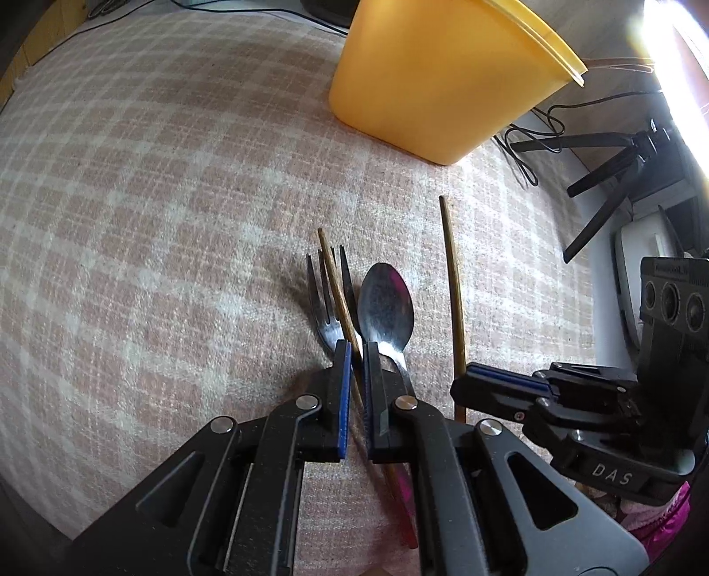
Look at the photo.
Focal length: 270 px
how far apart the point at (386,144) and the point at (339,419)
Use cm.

18.4

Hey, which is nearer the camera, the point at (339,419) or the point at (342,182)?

point at (339,419)

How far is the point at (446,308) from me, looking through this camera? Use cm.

17.1

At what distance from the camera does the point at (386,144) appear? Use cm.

18.7

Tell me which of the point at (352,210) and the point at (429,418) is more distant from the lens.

point at (352,210)

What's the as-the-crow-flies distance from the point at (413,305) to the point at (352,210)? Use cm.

6.8

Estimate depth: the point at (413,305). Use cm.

16.3

